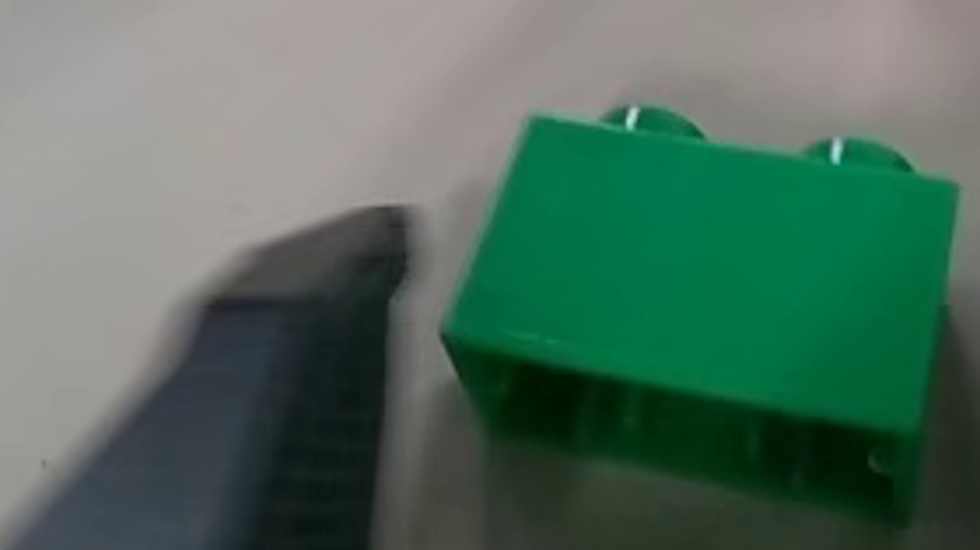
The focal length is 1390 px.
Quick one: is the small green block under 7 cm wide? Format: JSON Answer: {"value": true}
